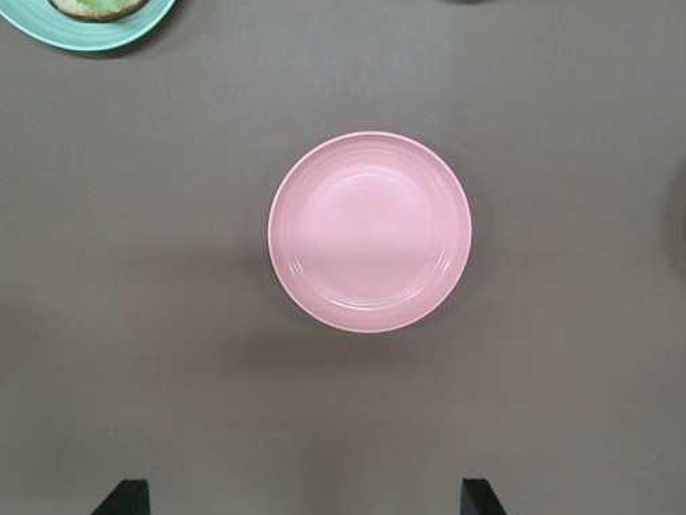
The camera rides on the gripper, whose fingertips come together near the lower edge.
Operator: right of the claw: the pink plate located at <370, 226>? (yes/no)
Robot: yes
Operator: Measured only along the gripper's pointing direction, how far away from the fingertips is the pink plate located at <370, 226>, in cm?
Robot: 38.0
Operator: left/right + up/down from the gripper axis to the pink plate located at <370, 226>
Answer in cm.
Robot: right 4.0, up 9.4
